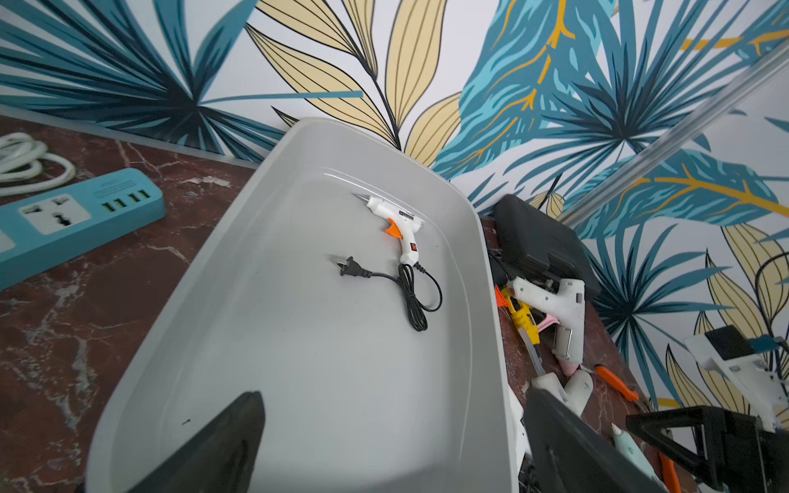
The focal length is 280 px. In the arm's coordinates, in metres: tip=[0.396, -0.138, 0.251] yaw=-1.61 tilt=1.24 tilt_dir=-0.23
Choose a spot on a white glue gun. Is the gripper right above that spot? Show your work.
White glue gun: at (404, 221)
Going straight down, the gripper lands at: (269, 464)
Error right in the picture ≈ 0.127 m
Error up in the picture ≈ 0.318 m
Picture right, in the arm's axes = (cos(yaw), sin(yaw)) = (cos(-1.61), sin(-1.61)) = (-0.039, -0.999)
Picture up, in the arm's axes = (-sin(yaw), cos(yaw)) = (0.999, -0.039)
Move = error right × picture right + error up × picture up = 0.127 × (-0.039, -0.999) + 0.318 × (0.999, -0.039) = (0.313, -0.139) m
Target = tip + move = (0.396, -0.138) + (0.313, -0.139) = (0.709, -0.277) m
Length of the move = √(0.313² + (-0.139)²) = 0.342 m
Lined up (within 0.02 m)? 0.342 ≥ 0.02, so no
